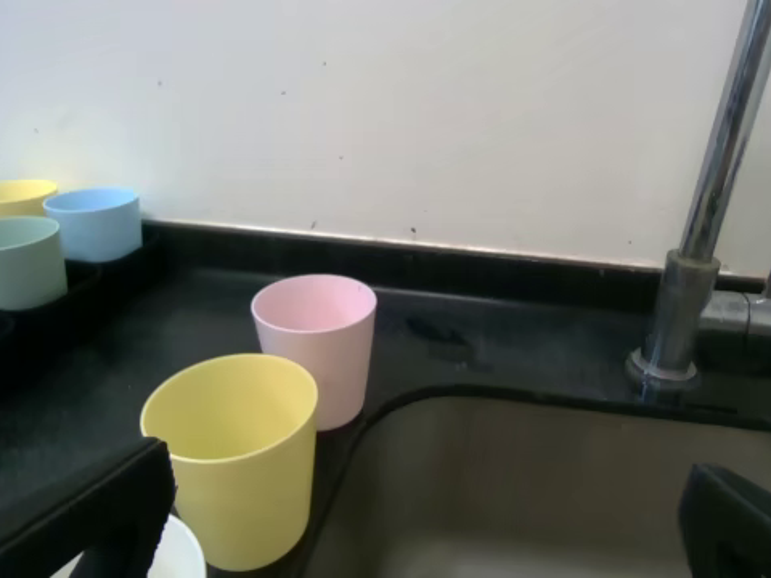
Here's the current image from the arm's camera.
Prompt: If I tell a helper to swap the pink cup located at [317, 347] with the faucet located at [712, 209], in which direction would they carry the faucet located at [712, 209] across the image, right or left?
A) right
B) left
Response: B

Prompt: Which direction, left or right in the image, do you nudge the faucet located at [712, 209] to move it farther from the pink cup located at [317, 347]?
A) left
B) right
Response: B

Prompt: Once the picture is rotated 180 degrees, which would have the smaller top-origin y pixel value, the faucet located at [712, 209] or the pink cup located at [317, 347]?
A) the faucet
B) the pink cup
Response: B

